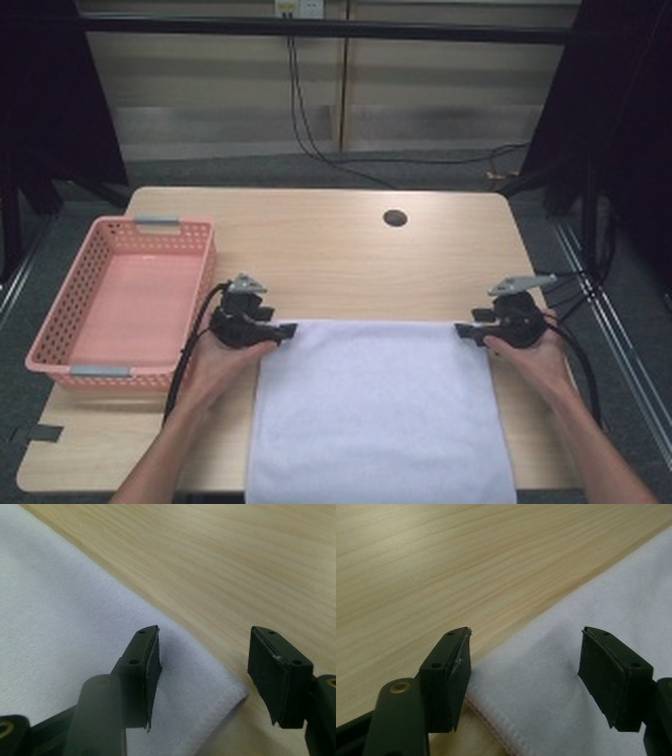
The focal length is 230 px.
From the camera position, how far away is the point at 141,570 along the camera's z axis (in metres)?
0.152

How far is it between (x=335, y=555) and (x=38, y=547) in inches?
8.12

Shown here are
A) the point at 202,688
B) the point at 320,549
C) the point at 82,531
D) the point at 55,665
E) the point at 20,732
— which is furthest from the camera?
the point at 82,531

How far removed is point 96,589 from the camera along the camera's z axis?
141 millimetres

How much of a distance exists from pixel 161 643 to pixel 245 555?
3.44 inches

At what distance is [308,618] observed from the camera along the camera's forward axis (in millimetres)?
125

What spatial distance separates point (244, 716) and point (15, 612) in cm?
14.5

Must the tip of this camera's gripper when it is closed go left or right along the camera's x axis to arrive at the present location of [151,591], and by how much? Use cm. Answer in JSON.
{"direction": "left", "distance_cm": 2.7}

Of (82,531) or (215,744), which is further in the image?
(82,531)

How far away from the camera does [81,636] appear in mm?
126

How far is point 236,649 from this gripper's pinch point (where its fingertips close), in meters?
0.024

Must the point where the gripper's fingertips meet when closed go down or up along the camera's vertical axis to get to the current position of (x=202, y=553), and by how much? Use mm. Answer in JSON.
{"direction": "up", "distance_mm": 58}

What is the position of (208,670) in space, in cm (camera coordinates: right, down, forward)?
(1.7, 1.7, 9.5)

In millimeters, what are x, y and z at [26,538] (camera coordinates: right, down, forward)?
(-104, -68, 176)

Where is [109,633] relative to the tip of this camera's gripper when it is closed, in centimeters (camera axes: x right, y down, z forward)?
(-4.7, -0.4, 1.1)

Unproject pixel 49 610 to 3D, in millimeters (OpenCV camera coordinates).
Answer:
(-71, -12, 143)

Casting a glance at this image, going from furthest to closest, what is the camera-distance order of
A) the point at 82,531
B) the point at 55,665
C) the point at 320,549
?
the point at 82,531 → the point at 320,549 → the point at 55,665

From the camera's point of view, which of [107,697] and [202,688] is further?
[202,688]

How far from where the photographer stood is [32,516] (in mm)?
184

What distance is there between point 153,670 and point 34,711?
5.9cm

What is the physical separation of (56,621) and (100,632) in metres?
0.031

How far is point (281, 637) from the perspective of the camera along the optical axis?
0.082 meters

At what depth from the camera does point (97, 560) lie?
0.527 ft

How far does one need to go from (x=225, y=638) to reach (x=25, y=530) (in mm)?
168

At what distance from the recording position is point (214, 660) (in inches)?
3.80

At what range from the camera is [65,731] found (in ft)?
0.202
